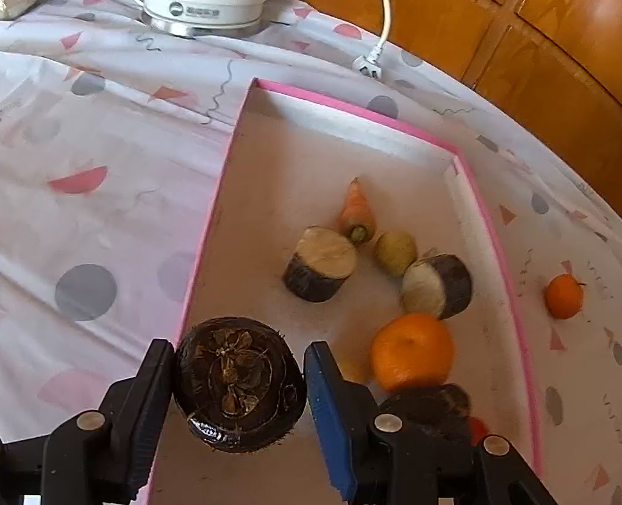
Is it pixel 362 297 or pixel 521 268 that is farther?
pixel 521 268

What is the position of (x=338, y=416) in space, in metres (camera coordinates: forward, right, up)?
(0.081, 0.007, -0.038)

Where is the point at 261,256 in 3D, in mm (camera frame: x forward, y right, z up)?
(197, -26, -2)

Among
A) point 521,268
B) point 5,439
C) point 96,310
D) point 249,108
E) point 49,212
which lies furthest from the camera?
point 521,268

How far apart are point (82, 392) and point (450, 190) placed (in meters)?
0.297

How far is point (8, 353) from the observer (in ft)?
0.393

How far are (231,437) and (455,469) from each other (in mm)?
60

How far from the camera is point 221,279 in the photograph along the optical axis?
180mm

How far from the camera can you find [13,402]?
0.110 metres

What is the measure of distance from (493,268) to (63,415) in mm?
258

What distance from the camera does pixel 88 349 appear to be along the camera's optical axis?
137mm

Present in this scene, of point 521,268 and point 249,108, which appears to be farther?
point 521,268

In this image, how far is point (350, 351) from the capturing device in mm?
182

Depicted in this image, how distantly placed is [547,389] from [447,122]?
0.857 feet

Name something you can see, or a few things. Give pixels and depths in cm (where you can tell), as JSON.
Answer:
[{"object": "small yellow-green fruit", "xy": [395, 252], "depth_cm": 20.9}, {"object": "carrot", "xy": [357, 214], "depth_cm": 21.4}, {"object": "dark taro", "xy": [427, 406], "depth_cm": 13.7}, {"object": "small orange", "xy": [564, 296]}, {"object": "pink-edged tray", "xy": [208, 254]}]

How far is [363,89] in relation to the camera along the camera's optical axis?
1.050 feet

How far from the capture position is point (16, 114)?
204 millimetres

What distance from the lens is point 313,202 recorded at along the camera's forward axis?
9.27 inches
